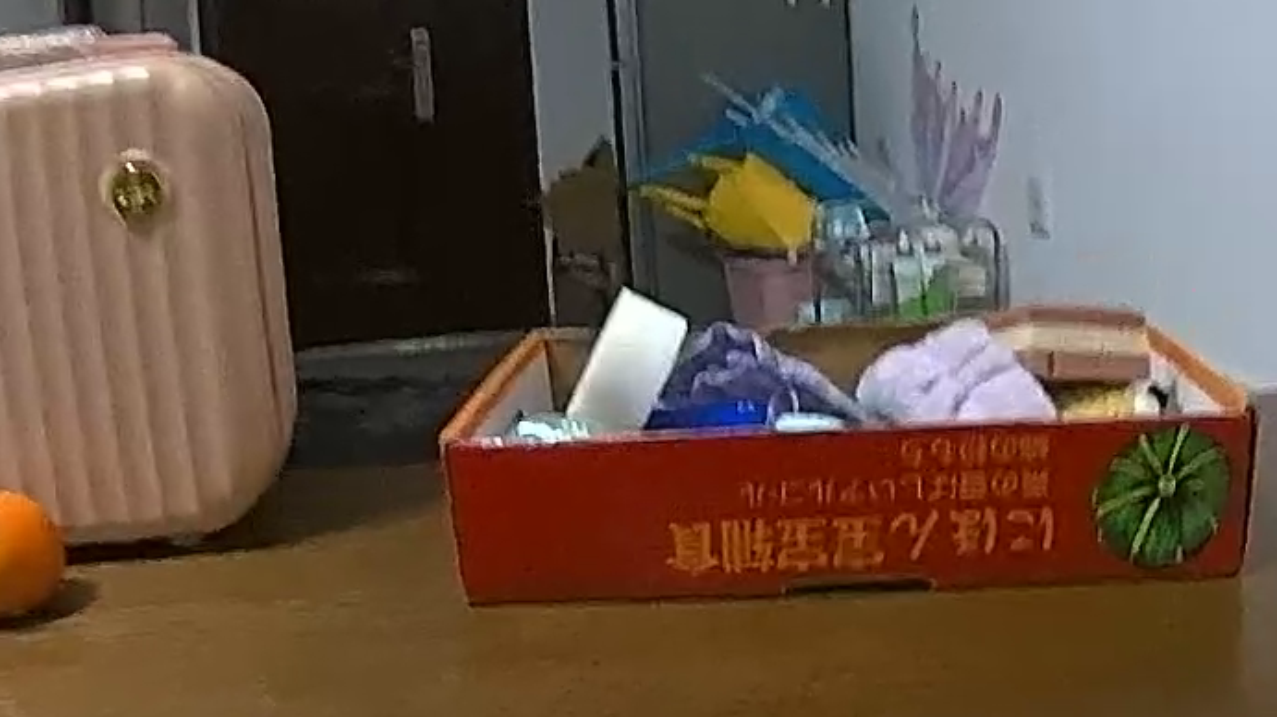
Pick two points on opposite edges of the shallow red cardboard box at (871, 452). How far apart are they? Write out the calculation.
Physical size ≈ 32.2 cm
Edges: (444, 469), (1253, 437)
Size in pixels = √((1253 − 444)² + (469 − 437)²) = 810 px
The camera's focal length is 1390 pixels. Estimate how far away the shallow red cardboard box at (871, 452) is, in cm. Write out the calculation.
Depth = focal length × physical size / size in pixels = 1390 × 32.2 / 810 = 55.3 cm
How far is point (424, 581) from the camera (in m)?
0.59
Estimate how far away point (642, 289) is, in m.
3.27
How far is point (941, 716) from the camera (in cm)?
44.1
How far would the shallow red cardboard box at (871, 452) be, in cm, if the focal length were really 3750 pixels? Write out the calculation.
Depth = focal length × physical size / size in pixels = 3750 × 32.2 / 810 = 149.1 cm
